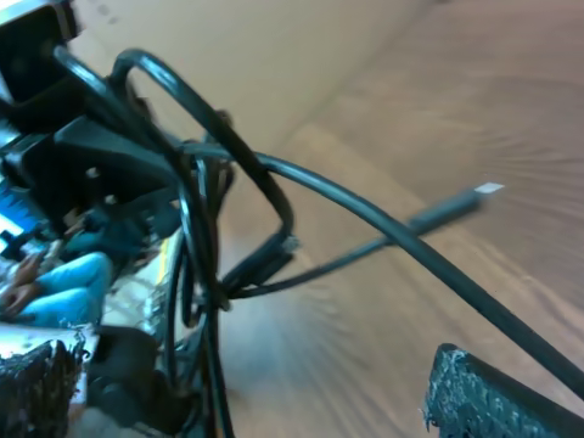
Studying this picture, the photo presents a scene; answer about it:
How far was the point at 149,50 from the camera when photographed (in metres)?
0.791

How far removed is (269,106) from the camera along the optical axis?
0.906 meters

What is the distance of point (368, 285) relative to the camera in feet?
1.540

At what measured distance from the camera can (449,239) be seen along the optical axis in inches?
17.29

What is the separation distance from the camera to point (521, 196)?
16.41 inches

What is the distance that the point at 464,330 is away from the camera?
0.361 metres

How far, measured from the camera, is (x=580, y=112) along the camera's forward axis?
44.1 cm

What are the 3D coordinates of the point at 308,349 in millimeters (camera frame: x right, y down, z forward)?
(18, 151, 460)

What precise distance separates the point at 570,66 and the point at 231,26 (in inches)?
23.63

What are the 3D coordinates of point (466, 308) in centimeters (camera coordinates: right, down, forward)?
(15.7, 8.1, 37.2)

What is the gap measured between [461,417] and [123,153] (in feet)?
0.596

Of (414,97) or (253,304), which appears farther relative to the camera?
(414,97)

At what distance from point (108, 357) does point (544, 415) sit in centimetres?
42.7

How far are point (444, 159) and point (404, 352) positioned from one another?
268 millimetres

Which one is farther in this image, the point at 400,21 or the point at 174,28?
the point at 400,21

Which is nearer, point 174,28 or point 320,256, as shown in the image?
point 320,256

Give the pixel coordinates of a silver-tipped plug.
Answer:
(475, 195)

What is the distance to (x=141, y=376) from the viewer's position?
40.3cm
